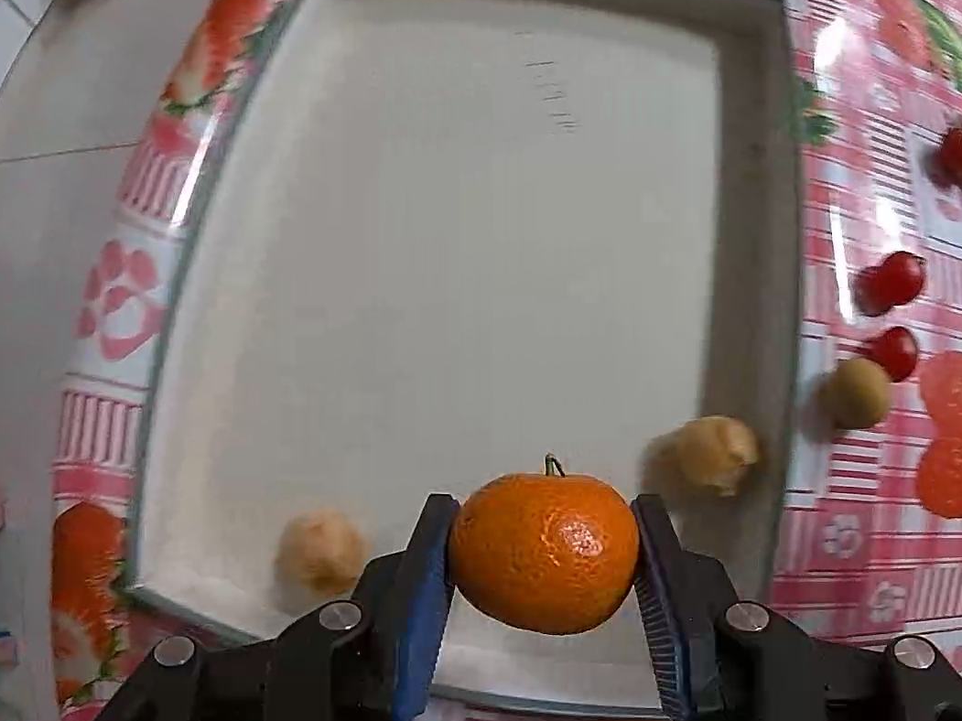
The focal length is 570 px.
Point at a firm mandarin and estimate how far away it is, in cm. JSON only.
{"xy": [544, 553], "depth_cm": 9.3}
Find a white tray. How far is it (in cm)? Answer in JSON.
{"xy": [786, 251], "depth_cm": 18.3}
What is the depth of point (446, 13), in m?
0.22
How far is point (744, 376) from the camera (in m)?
0.20
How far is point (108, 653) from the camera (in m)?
0.16
